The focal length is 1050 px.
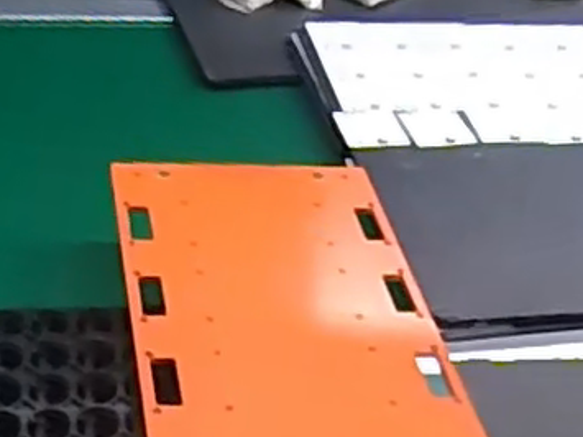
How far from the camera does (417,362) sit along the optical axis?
1.747 feet

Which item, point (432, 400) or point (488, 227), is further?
point (488, 227)

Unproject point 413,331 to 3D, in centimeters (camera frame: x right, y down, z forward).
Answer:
(6.2, 5.8, 54.9)

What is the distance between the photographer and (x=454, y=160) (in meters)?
0.76

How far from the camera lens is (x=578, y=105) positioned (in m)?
0.82

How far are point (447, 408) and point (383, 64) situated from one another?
395mm

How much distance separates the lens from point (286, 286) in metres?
0.56

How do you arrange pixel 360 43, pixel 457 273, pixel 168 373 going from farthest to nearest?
1. pixel 360 43
2. pixel 457 273
3. pixel 168 373

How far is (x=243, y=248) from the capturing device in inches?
22.70

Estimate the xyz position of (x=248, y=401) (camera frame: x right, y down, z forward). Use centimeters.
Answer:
(-2.0, 8.6, 49.4)

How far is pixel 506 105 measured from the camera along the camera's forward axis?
31.99 inches

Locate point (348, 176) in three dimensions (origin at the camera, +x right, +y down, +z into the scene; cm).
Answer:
(3.5, -2.6, 64.8)

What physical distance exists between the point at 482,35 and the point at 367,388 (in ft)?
1.53

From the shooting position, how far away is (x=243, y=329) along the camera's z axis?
528 mm

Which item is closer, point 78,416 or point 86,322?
point 78,416

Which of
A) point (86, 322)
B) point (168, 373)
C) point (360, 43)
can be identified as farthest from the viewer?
point (360, 43)

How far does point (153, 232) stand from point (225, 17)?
38.4cm

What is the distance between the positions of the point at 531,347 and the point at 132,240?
0.780 feet

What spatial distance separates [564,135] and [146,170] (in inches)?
13.16

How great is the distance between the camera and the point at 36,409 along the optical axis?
1.653 ft

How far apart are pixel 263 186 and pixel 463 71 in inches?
11.29

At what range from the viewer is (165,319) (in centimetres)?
52.4

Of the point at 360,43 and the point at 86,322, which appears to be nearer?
the point at 86,322
